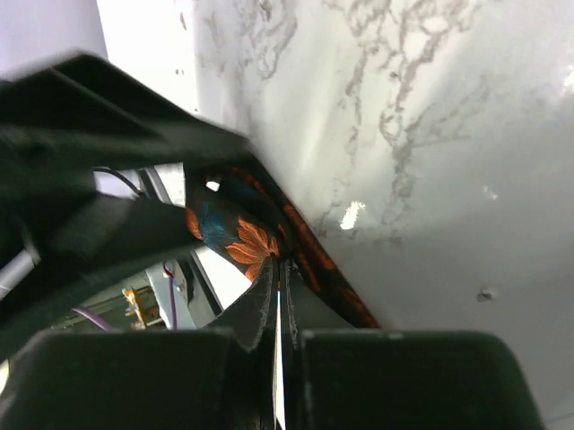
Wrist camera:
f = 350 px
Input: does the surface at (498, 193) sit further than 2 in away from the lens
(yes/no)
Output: yes
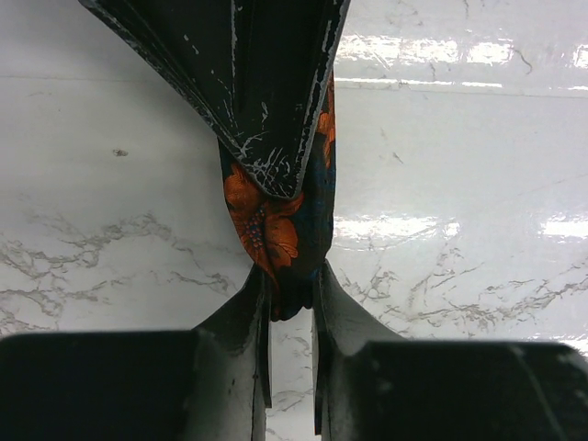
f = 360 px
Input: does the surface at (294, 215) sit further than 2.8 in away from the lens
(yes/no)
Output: yes
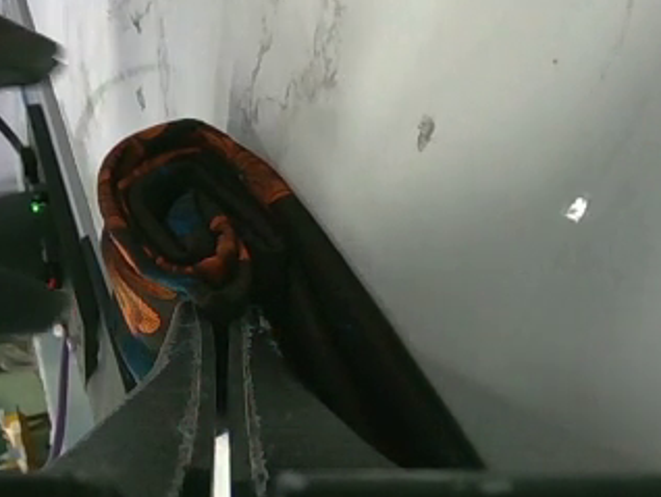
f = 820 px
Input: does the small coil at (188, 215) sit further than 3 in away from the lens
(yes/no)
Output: yes
